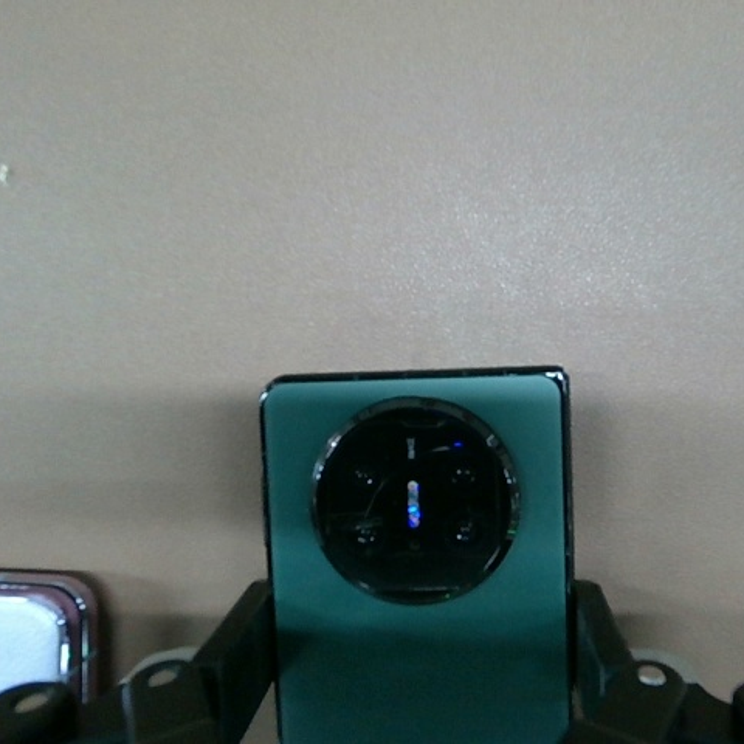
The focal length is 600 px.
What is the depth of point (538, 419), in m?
0.129
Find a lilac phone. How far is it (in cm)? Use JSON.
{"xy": [16, 636], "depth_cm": 13.2}
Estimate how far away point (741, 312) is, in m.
0.144
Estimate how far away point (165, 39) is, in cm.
14.1
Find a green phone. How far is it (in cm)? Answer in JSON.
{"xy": [420, 544], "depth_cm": 12.7}
